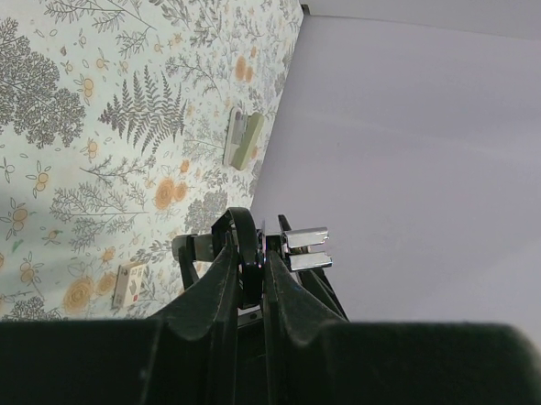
How far off is the surface at [451, 174] from whoever took this picture (mm)? Roughly is fine. Tell me briefly.
Approximately 789 mm.

Find the depth of the surface at [88, 182]. [mm] Roughly is fine. Tell me briefly.
I'd say 357 mm.

What is the true 3D distance from the surface at [342, 386] to the surface at [451, 174] (mm)? Roughly is fine. Tell me briefly.
Around 851 mm.

The surface at [64, 78] nearer to the lens than the surface at [469, 154]?
yes

Say whether the surface at [342, 386] is located less than 52 mm from the camera that shot this.
yes

What's the distance between the surface at [64, 78] and the surface at [88, 182] (mm)? Roughly is fine. Tell me briefly.
They're about 103 mm apart.

is the camera less than 300 mm away from the surface at [203, 193]
no

Find the distance between the surface at [97, 78] and the camera. [mm] Roughly is fine. Tell me briefly.
Depth: 336 mm.

